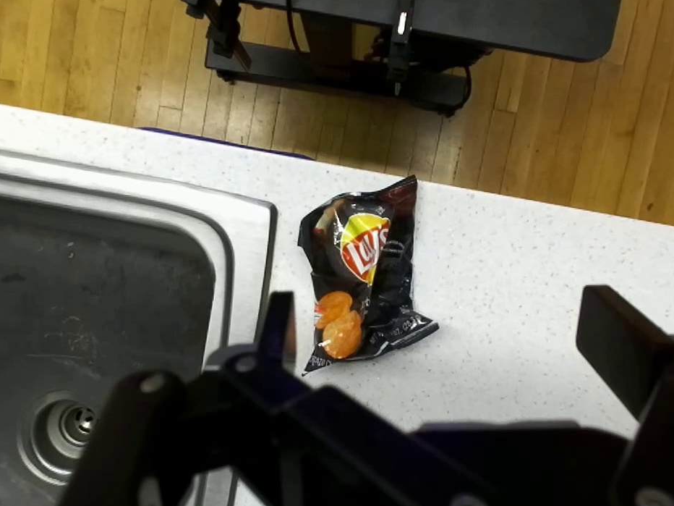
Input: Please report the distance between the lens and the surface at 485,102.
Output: ~1305 millimeters
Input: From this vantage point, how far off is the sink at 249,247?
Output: ~471 millimeters
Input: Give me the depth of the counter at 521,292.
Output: ~473 millimeters
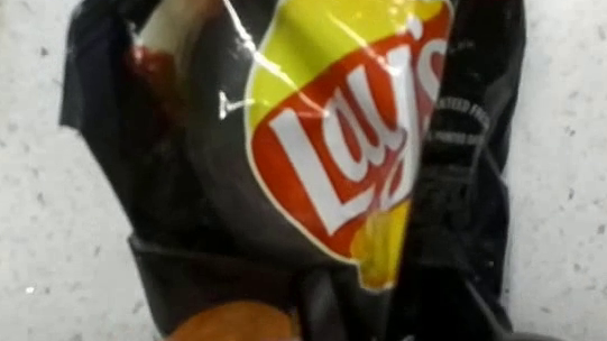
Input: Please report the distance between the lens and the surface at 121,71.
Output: ~159 millimeters
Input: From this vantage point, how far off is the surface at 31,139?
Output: ~197 millimeters
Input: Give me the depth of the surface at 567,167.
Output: ~209 millimeters
